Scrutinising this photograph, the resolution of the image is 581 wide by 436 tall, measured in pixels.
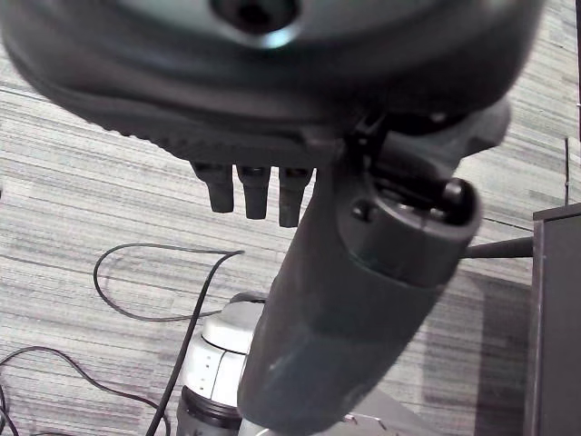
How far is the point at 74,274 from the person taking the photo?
1.869 feet

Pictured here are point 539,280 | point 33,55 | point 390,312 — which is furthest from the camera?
point 539,280

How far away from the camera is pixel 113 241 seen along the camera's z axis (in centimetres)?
59.2

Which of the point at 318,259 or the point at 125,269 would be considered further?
the point at 125,269

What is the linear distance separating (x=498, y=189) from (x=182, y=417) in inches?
36.49

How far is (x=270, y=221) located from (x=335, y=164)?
595mm

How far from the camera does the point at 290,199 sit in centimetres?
14.7

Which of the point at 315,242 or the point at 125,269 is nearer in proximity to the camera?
the point at 315,242

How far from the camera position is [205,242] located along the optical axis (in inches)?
24.66

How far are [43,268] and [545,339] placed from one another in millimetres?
940

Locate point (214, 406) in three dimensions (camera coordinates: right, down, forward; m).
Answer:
(-0.070, 0.157, 0.242)

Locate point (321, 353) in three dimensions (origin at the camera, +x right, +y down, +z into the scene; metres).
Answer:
(0.009, 0.038, 0.083)

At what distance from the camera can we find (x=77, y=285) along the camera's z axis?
22.34 inches

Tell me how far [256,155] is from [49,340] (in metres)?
0.728

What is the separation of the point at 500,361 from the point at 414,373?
0.847 ft

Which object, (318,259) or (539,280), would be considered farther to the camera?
(539,280)

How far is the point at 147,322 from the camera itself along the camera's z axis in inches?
22.96

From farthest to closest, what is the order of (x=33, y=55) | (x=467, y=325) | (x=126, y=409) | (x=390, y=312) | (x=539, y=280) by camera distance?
(x=467, y=325) → (x=126, y=409) → (x=539, y=280) → (x=390, y=312) → (x=33, y=55)

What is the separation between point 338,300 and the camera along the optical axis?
7.0cm

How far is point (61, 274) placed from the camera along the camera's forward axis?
0.565 m

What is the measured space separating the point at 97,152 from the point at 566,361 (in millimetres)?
952

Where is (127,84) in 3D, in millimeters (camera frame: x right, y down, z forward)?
(-27, -24, 44)

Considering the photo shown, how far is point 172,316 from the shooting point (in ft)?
1.949
